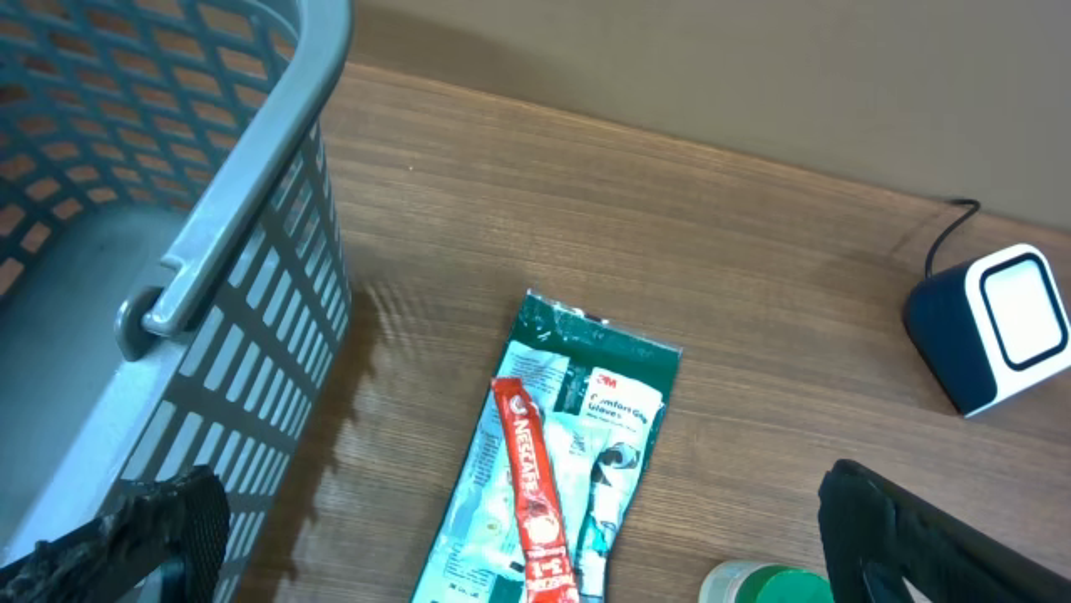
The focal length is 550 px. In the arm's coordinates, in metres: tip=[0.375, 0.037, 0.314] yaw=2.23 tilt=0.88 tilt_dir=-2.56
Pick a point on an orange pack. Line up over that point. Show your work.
Orange pack: at (548, 566)
Going straight down, the gripper lands at: (491, 530)
Error right in the picture: about 0.037 m
Error up in the picture: about -0.021 m
Picture right, in the arm's axes = (cos(yaw), sin(yaw)) = (cos(2.23), sin(2.23)) = (-0.612, 0.790)
Picture up, in the arm's axes = (-sin(yaw), cos(yaw)) = (-0.790, -0.612)
Move = error right * picture right + error up * picture up = 0.037 * (-0.612, 0.790) + (-0.021) * (-0.790, -0.612) = (-0.006, 0.042) m
Goal = tip + move = (0.375, 0.037) + (-0.006, 0.042) = (0.369, 0.079) m
Distance to move = sqrt((-0.006)^2 + 0.042^2) = 0.042 m
Already lined up (within 0.02 m)? 0.042 >= 0.02, so no
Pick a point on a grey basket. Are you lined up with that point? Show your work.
Grey basket: at (176, 285)
Going straight down, the gripper lands at: (491, 530)
Error right in the picture: about -0.100 m
Error up in the picture: about 0.060 m
Picture right, in the arm's axes = (cos(yaw), sin(yaw)) = (cos(2.23), sin(2.23)) = (-0.612, 0.790)
Picture up, in the arm's axes = (-sin(yaw), cos(yaw)) = (-0.790, -0.612)
Move = error right * picture right + error up * picture up = -0.100 * (-0.612, 0.790) + 0.060 * (-0.790, -0.612) = (0.014, -0.116) m
Goal = tip + move = (0.375, 0.037) + (0.014, -0.116) = (0.389, -0.079) m
Distance to move = sqrt(0.014^2 + (-0.116)^2) = 0.117 m
Lined up (within 0.02 m)? 0.117 >= 0.02, so no
